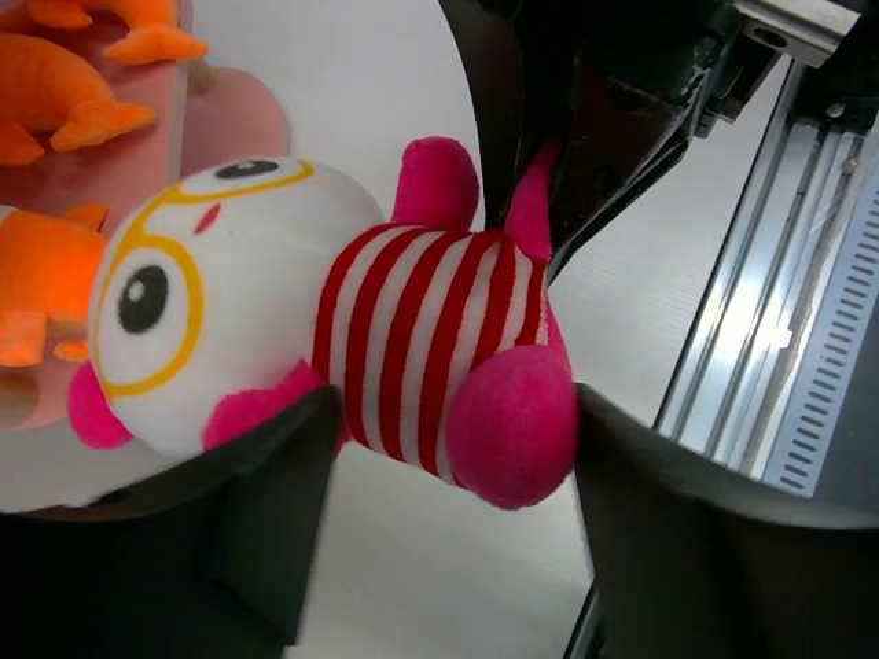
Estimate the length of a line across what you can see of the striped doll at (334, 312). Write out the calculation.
Real size ≈ 13.6 cm
Opposite edges: (93, 294), (557, 329)
Size in the image = sqrt((557 - 93)^2 + (329 - 294)^2) = 465 px
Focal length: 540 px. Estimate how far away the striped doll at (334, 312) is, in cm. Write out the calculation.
Depth = focal length * real size / size in the image = 540 * 13.6 / 465 = 15.8 cm
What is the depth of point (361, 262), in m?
0.151
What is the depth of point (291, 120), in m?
0.586
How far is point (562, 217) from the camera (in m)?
0.149
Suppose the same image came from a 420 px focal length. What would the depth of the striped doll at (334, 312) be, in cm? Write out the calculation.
Depth = focal length * real size / size in the image = 420 * 13.6 / 465 = 12.3 cm
